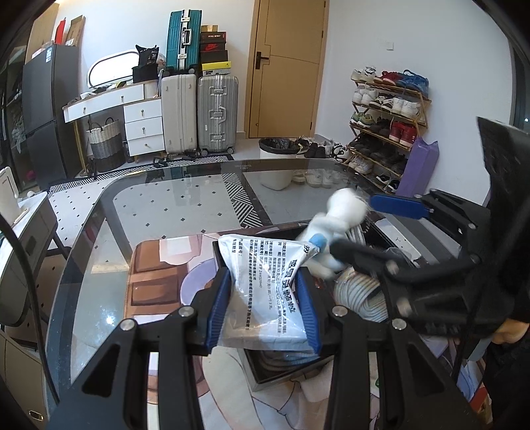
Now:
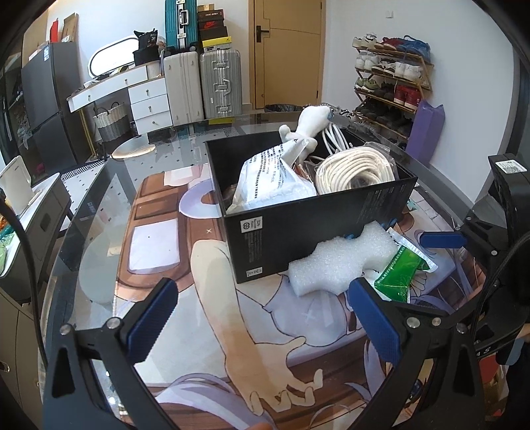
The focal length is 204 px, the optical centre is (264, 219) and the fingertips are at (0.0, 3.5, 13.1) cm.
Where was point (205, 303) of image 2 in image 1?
[223, 410]
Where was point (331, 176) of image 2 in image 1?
[350, 292]
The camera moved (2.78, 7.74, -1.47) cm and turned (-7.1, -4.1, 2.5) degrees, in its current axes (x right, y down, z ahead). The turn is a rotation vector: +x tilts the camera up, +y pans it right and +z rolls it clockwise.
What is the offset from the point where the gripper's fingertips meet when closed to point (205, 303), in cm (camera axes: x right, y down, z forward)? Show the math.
Same point in image 1: (223, 410)
Lens distortion: too large to triangulate
Estimated depth ≈ 14.5 cm
Right of the camera ≈ -4.6 cm
Down from the camera ≈ 6.6 cm
Offset = (right, down, depth) − fingertips = (-4.6, 6.6, 14.5) − (0.0, 3.5, 13.1) = (-4.6, 3.1, 1.4) cm
Would the fingertips close on that exact spot? no
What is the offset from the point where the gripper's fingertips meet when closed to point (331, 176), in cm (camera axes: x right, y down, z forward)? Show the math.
Same point in image 1: (350, 292)
Lens distortion: too large to triangulate
Estimated depth ≈ 16.9 cm
Right of the camera ≈ 5.9 cm
Down from the camera ≈ -3.8 cm
Offset = (right, down, depth) − fingertips = (5.9, -3.8, 16.9) − (0.0, 3.5, 13.1) = (5.9, -7.3, 3.8) cm
Would the fingertips close on that exact spot? no
